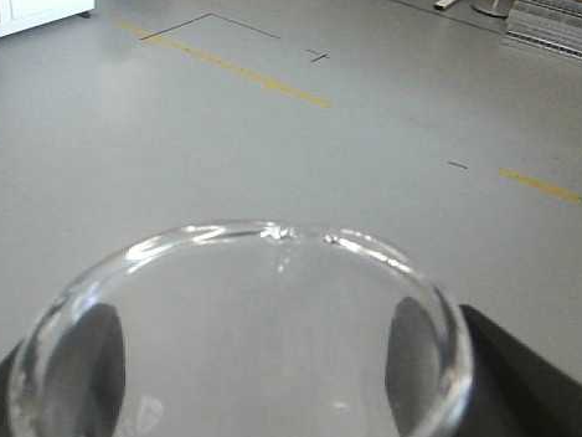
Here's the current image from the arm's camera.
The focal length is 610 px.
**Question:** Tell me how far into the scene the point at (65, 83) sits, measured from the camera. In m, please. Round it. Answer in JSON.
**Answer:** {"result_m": 2.22}

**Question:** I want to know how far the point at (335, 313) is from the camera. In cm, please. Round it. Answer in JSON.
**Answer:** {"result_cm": 13}

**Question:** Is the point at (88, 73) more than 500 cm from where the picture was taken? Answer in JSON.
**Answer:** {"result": false}

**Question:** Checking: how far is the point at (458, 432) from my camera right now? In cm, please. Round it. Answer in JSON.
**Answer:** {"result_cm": 10}

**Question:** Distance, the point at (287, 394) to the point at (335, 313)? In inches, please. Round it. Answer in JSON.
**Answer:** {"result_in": 2}

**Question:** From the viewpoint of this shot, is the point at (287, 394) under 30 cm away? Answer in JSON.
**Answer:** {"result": true}

